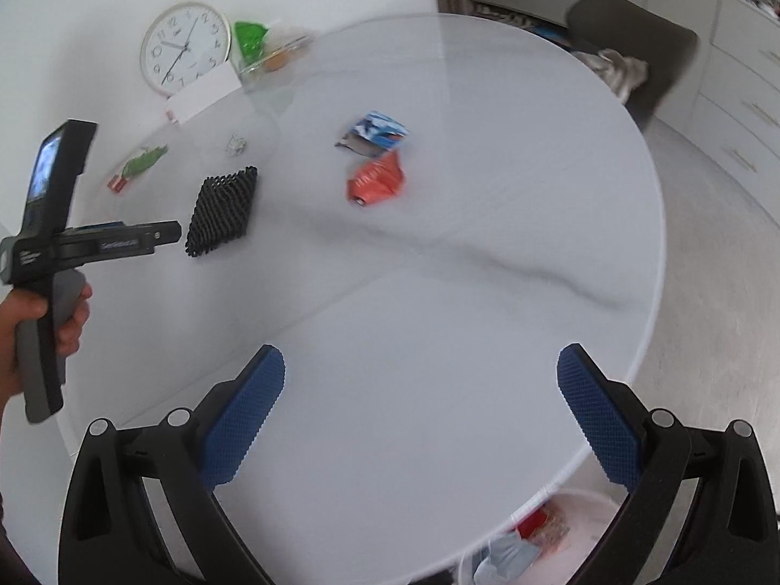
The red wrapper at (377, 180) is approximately 1.9 inches in width.
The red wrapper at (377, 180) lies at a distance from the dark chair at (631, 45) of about 29.8 inches.
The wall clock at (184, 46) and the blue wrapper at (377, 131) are 26.2 inches apart.
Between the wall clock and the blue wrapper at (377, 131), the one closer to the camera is the blue wrapper.
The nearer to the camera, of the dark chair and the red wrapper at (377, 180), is the red wrapper.
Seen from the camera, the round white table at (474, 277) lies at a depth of 11.5 inches.
